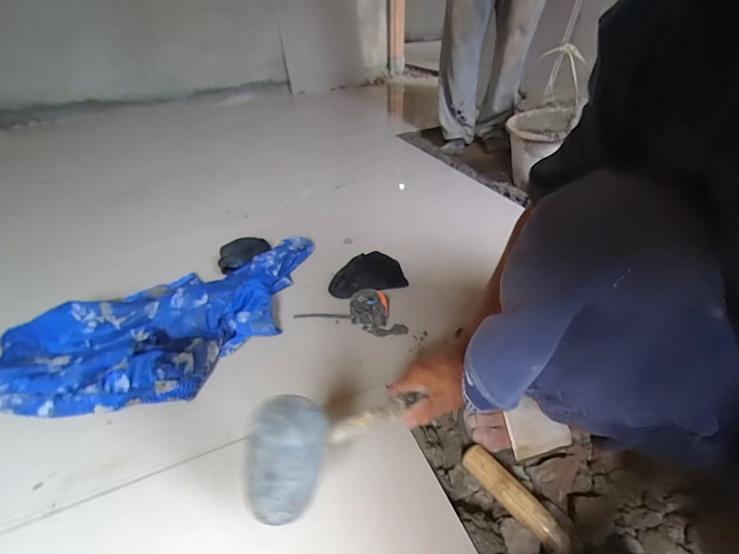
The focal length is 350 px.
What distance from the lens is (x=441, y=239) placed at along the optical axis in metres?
1.084

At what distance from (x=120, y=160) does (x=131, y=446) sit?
125.9 centimetres

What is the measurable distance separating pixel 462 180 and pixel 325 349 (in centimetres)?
81.0

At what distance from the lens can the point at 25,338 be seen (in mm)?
598

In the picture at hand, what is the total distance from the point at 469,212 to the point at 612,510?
32.10 inches

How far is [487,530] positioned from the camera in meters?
0.391

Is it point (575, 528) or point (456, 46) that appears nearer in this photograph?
point (575, 528)

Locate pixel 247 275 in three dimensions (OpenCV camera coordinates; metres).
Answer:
(-0.246, -0.003, 0.711)

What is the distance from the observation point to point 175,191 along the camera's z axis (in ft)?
4.194

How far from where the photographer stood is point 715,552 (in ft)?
1.276

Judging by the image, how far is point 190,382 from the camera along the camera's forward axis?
1.738 ft

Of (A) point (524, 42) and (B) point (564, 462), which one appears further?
(A) point (524, 42)

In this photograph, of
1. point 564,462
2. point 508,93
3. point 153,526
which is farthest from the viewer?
point 508,93

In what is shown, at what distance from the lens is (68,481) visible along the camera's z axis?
0.441 m

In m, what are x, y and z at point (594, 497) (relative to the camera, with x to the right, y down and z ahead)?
(0.279, 0.274, 0.437)

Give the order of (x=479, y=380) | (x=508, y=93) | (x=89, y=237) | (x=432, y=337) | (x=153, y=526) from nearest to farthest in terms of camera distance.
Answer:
(x=479, y=380) → (x=153, y=526) → (x=432, y=337) → (x=89, y=237) → (x=508, y=93)

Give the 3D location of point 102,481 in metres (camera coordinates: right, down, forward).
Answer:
(-0.331, 0.254, 0.438)

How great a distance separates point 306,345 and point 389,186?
0.736 meters

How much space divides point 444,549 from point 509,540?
88 millimetres

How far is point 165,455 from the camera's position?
1.512ft

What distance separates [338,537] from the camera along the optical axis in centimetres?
37.6

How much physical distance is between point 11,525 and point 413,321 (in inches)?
22.82

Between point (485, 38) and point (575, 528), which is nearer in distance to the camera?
point (575, 528)
